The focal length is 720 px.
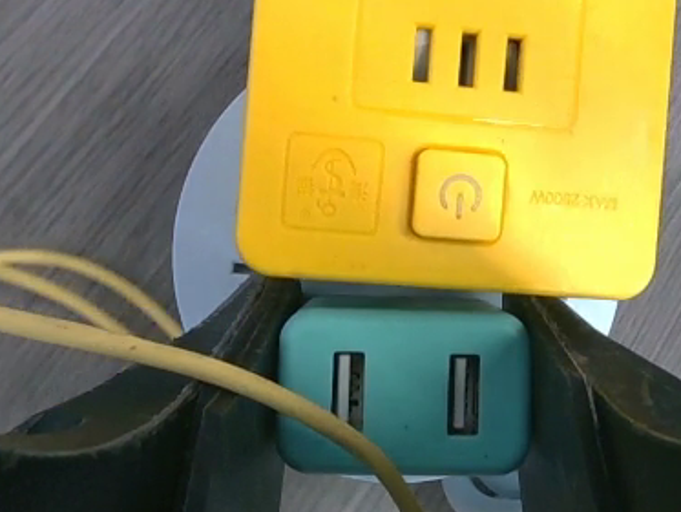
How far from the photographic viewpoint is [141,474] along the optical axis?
7.0 centimetres

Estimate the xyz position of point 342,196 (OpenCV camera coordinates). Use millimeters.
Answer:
(0, -8, 96)

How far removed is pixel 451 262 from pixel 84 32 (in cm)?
12.7

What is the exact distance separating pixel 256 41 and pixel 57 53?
10.4 centimetres

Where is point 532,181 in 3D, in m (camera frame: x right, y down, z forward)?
(0.026, -0.010, 0.096)

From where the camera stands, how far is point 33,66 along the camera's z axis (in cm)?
17.8

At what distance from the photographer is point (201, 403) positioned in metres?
0.09

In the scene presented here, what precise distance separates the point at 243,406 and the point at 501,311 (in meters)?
0.04

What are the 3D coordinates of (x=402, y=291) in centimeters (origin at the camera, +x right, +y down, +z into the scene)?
(1.1, 0.6, 12.2)

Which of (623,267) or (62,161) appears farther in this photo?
(62,161)

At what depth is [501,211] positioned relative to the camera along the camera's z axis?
9.7 centimetres

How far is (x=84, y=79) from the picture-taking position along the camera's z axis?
18.0cm

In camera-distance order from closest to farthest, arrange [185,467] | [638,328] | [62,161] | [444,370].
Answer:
1. [185,467]
2. [444,370]
3. [62,161]
4. [638,328]

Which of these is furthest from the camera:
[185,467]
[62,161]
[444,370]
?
[62,161]

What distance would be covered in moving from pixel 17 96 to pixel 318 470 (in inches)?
4.81

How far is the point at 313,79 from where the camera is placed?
0.10 m

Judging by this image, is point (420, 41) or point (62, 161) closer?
point (420, 41)

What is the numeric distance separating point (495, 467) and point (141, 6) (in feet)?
0.46

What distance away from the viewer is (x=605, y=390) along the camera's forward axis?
8.3 centimetres

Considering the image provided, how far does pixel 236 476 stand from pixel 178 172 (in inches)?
3.89

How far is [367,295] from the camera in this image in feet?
0.40

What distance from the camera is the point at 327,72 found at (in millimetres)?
95
